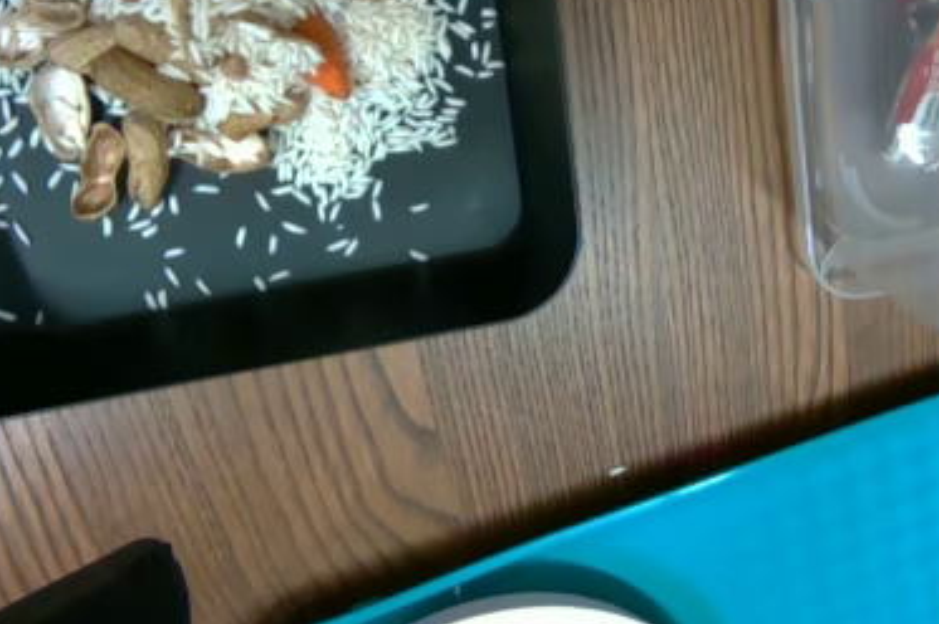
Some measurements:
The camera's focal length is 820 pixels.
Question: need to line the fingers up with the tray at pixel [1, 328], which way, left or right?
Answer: left

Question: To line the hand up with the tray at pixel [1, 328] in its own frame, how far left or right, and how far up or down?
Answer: left 17.4 cm and down 4.4 cm

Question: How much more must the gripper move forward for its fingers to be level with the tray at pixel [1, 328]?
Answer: 14.4 cm

